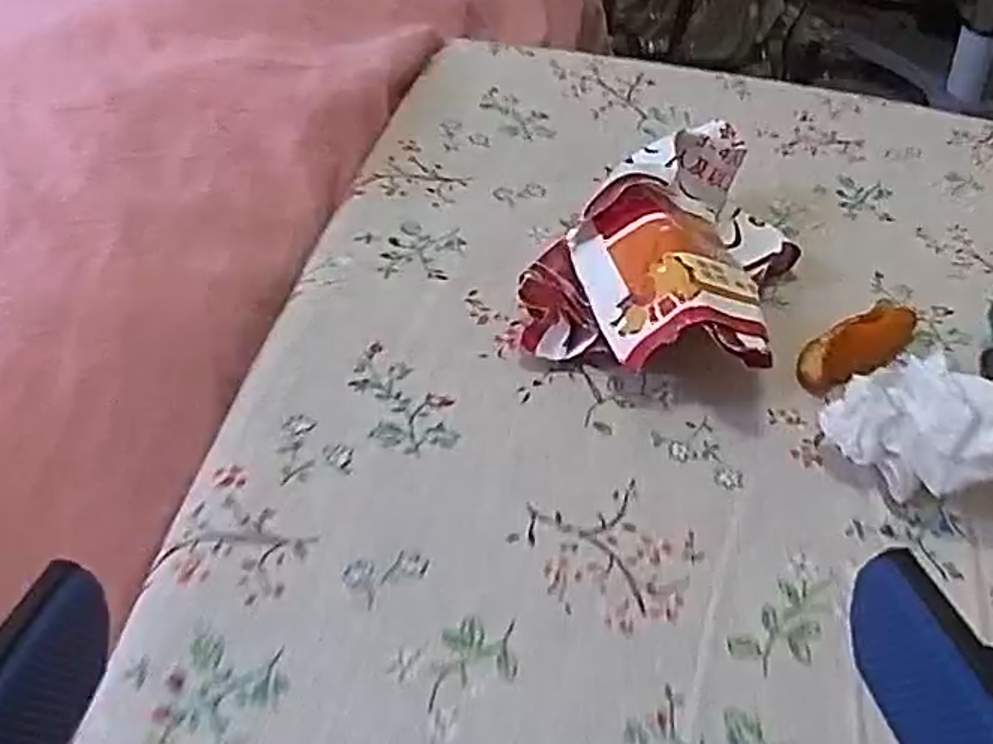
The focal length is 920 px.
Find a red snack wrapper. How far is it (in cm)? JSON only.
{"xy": [658, 256], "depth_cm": 31.4}
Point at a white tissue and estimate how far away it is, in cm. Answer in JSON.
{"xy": [941, 431], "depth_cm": 24.1}
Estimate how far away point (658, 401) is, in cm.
30.3
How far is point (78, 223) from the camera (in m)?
0.303
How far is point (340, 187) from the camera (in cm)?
38.7
